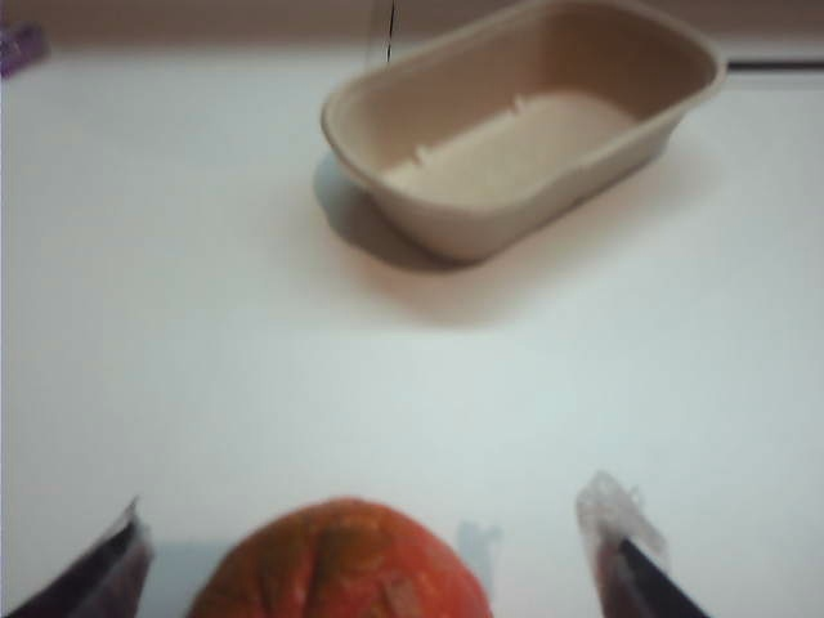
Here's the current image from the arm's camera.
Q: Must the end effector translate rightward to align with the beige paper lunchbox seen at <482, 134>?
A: yes
